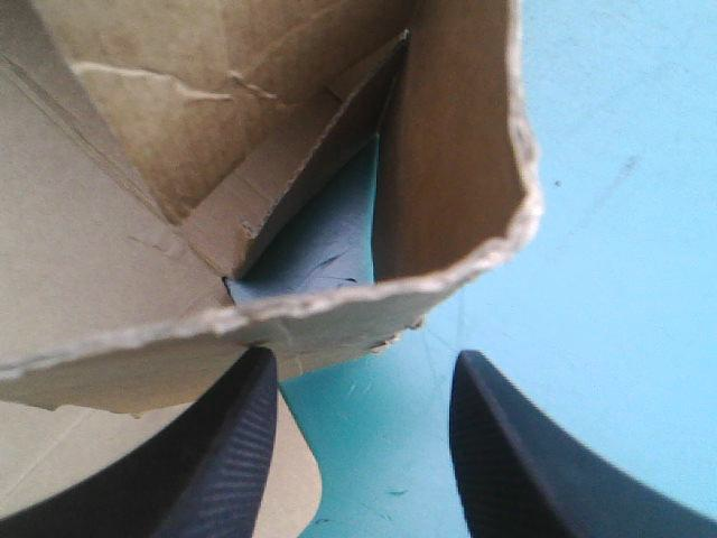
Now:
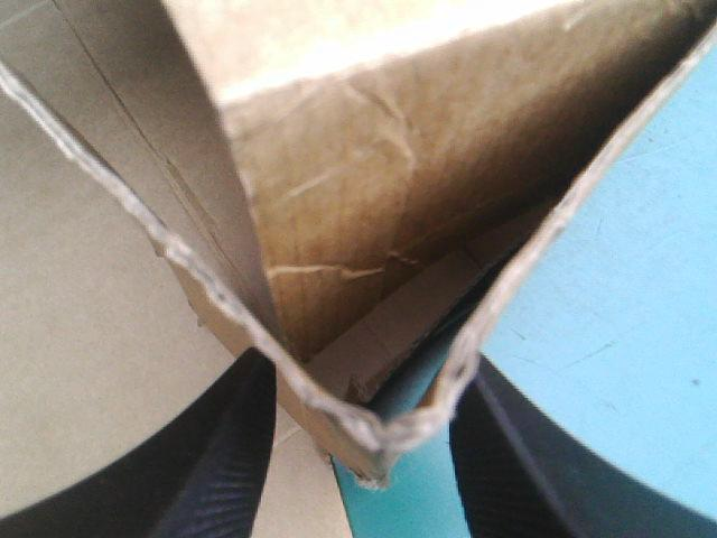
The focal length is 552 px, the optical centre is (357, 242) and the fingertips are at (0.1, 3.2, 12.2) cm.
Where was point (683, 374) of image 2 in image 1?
[548, 180]
